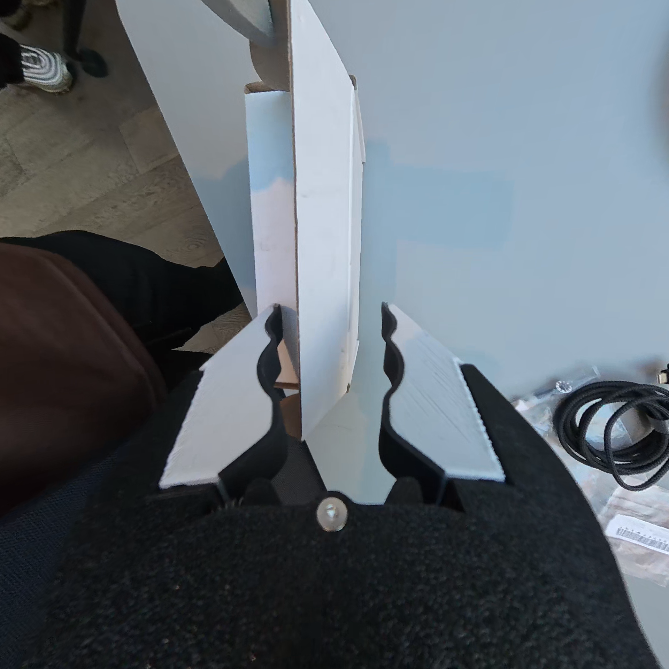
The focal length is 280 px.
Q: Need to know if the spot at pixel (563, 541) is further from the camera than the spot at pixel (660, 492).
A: no
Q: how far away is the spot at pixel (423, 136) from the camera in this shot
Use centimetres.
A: 21.3 cm
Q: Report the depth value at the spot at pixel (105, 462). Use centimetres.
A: 17.2 cm
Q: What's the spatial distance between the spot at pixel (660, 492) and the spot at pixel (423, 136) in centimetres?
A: 37.1 cm
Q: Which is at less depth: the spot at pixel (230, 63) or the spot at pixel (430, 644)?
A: the spot at pixel (430, 644)
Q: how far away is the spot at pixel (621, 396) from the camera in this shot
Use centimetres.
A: 22.4 cm
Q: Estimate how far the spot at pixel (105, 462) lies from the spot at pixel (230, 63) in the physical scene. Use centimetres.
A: 29.8 cm
